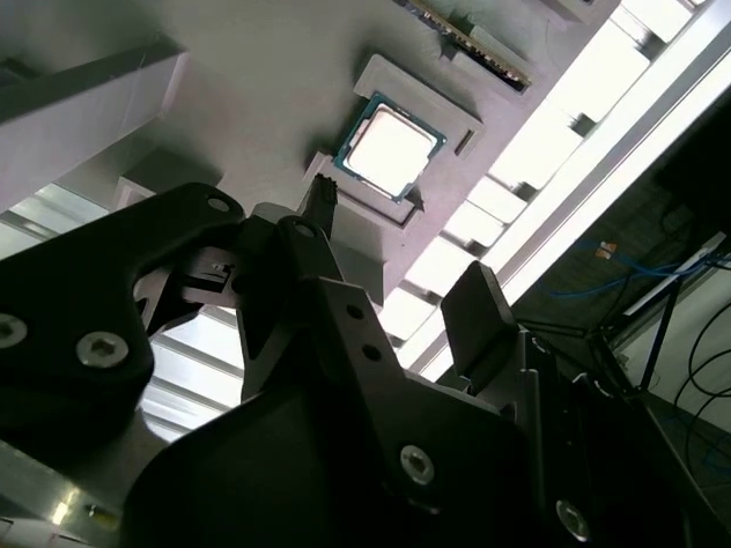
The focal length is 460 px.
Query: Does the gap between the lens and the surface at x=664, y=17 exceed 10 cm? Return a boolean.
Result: true
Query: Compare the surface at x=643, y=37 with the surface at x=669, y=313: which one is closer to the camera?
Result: the surface at x=643, y=37
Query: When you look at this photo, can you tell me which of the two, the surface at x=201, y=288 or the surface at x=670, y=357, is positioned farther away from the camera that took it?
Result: the surface at x=670, y=357
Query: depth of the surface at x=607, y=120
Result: 21.3 cm
